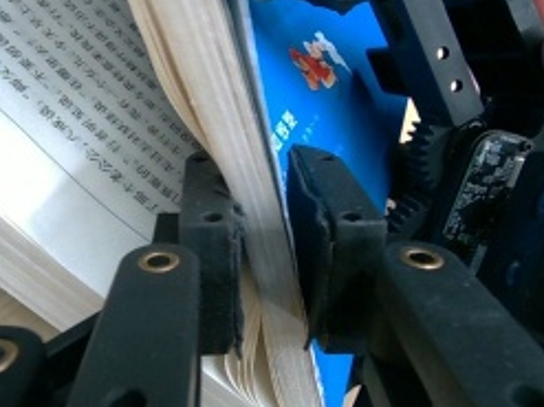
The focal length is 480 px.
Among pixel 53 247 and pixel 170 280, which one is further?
pixel 53 247

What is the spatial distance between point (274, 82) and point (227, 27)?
0.080 m

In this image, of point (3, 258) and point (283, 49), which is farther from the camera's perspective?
point (283, 49)

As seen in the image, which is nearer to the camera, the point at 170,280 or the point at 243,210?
the point at 170,280

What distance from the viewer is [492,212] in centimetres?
16.6

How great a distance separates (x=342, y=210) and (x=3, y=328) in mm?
57

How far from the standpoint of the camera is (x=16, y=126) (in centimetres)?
12.0

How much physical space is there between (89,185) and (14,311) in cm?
3.8

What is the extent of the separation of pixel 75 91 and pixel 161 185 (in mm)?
38

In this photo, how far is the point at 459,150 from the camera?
0.533 feet

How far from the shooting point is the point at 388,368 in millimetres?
80

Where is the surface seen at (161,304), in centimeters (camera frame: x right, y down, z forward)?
(-1.5, 1.4, 6.5)

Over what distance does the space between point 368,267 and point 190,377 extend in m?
0.041

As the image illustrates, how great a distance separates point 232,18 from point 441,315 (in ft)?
0.199

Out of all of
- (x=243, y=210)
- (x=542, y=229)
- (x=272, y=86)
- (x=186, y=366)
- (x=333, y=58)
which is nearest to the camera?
(x=186, y=366)

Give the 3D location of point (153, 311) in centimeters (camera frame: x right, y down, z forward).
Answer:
(-1.6, 1.5, 6.4)

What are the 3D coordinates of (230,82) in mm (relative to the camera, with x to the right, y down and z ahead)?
(-8, -22, 88)

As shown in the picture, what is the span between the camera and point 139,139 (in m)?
0.142

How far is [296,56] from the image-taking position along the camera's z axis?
0.178 metres

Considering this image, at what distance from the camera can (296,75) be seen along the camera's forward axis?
0.571ft

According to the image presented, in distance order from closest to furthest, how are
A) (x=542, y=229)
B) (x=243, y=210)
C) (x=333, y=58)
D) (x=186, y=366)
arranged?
(x=186, y=366), (x=243, y=210), (x=542, y=229), (x=333, y=58)

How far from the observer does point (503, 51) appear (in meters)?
0.167

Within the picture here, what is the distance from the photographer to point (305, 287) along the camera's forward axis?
9.8cm
